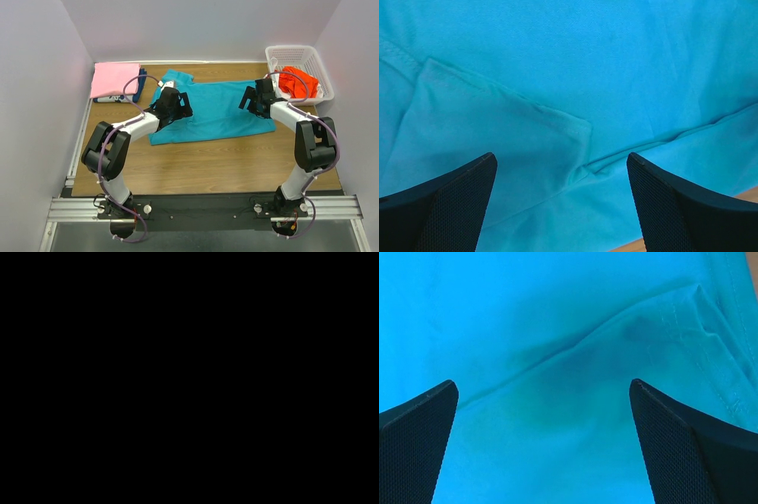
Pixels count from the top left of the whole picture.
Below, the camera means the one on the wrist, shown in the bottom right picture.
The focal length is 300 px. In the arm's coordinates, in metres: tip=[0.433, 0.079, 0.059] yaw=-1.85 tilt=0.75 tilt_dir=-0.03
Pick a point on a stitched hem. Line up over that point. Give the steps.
Stitched hem: at (734, 314)
Where the gripper would land: (560, 367)
Error right in the picture ≈ 0.100 m
Error up in the picture ≈ 0.034 m
Picture right, in the arm's axes = (cos(yaw), sin(yaw)) = (cos(-1.85), sin(-1.85)) = (-0.276, -0.961)
Picture up, in the arm's axes = (-sin(yaw), cos(yaw)) = (0.961, -0.276)
Move = error right × picture right + error up × picture up = 0.100 × (-0.276, -0.961) + 0.034 × (0.961, -0.276) = (0.005, -0.105) m
Target = tip + move = (0.433, 0.079) + (0.005, -0.105) = (0.438, -0.026) m
Distance to move = √(0.005² + (-0.105)²) = 0.105 m
Lined up to begin with (within 0.02 m)? 0.105 ≥ 0.02, so no
